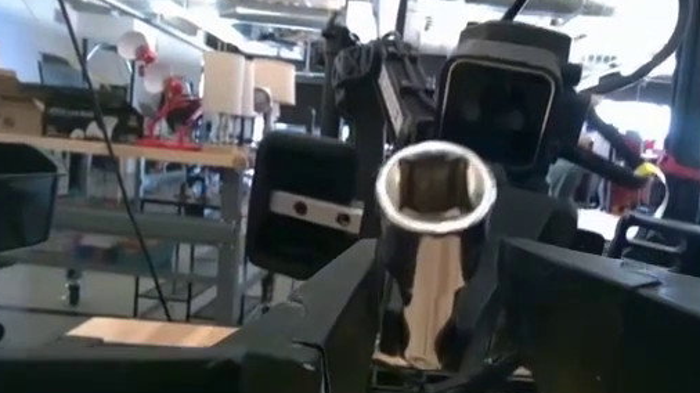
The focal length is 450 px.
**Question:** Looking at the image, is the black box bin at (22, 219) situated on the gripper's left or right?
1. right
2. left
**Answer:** 2. left

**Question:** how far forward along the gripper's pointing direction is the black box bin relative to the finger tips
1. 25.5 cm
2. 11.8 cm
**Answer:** 2. 11.8 cm

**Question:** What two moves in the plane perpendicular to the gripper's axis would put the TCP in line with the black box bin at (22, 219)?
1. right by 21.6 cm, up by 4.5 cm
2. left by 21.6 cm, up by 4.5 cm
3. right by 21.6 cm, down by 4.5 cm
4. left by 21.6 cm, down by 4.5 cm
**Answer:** 4. left by 21.6 cm, down by 4.5 cm

